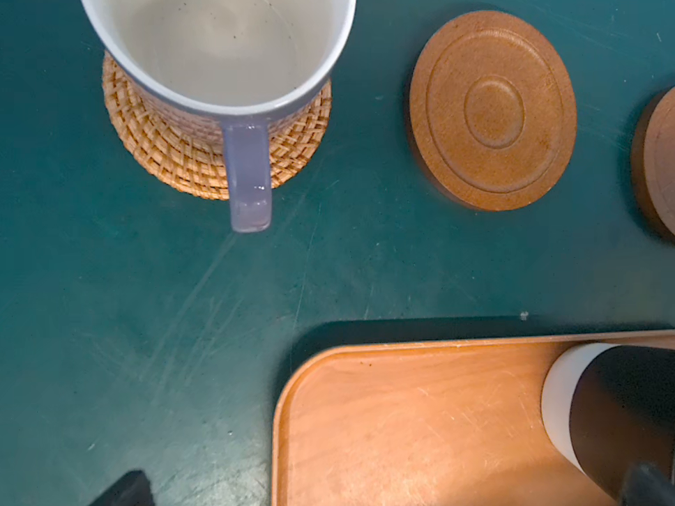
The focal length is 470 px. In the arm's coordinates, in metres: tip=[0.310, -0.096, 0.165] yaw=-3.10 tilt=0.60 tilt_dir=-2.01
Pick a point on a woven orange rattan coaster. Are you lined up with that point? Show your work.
Woven orange rattan coaster: pixel (172, 156)
Going straight down, the gripper lands at: (289, 338)
Gap right in the image ≈ -0.057 m
Gap up in the image ≈ 0.083 m
Image right, in the arm's axes = (cos(yaw), sin(yaw)) = (cos(-3.10), sin(-3.10)) = (-0.999, -0.042)
Image up, in the arm's axes = (-sin(yaw), cos(yaw)) = (0.042, -0.999)
Move = gap right * image right + gap up * image up = -0.057 * (-0.999, -0.042) + 0.083 * (0.042, -0.999) = (0.060, -0.081) m
Target = tip + move = (0.310, -0.096) + (0.060, -0.081) = (0.370, -0.177) m
Length of the move = sqrt(0.060^2 + (-0.081)^2) = 0.101 m
Lined up (within 0.02 m)? 0.101 >= 0.02, so no
